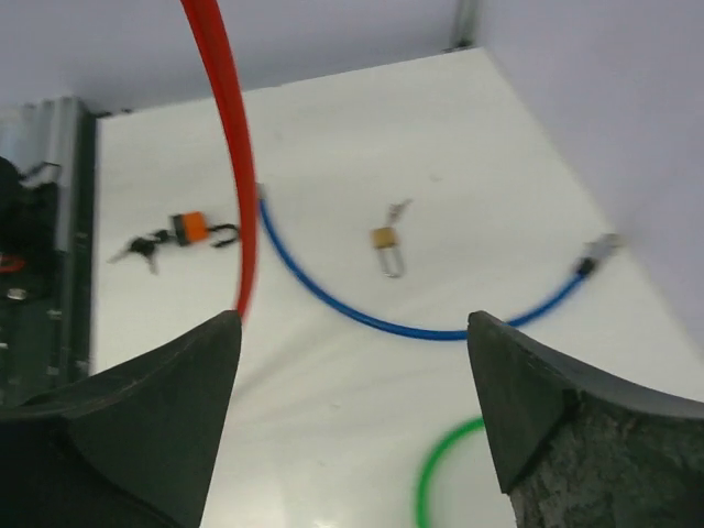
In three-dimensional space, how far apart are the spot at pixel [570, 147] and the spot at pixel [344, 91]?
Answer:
378 millimeters
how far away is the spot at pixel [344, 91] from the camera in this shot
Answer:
746 millimeters
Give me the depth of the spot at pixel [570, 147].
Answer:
638 millimeters
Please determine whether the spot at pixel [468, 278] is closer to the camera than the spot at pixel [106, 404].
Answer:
nope
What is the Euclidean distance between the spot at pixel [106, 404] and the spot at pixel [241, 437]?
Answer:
434 millimeters
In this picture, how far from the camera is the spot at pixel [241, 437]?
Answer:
465 millimeters
